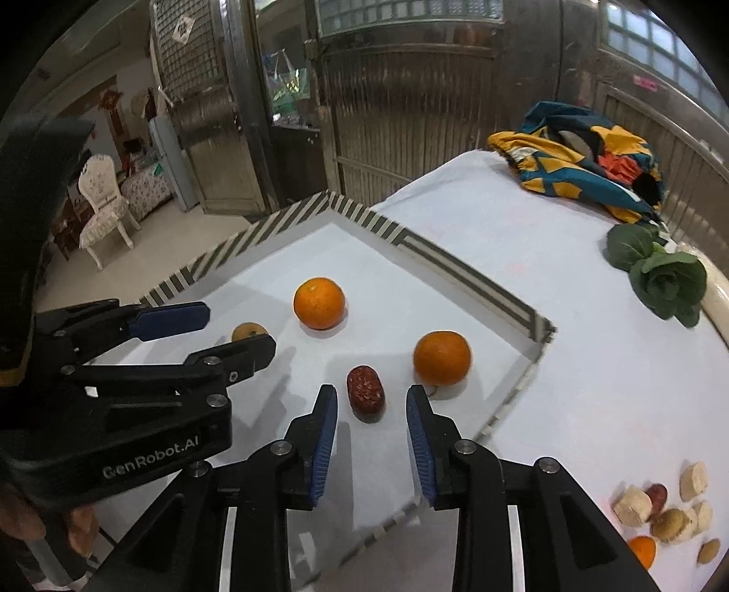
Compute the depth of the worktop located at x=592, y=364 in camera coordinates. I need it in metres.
0.155 metres or so.

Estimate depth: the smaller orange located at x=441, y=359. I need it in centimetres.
It's about 13.7 centimetres away.

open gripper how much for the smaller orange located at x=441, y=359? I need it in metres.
0.033 metres wide.

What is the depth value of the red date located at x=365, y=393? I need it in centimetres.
It's about 14.3 centimetres away.

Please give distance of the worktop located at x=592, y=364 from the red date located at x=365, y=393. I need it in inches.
My estimate is 6.5 inches.

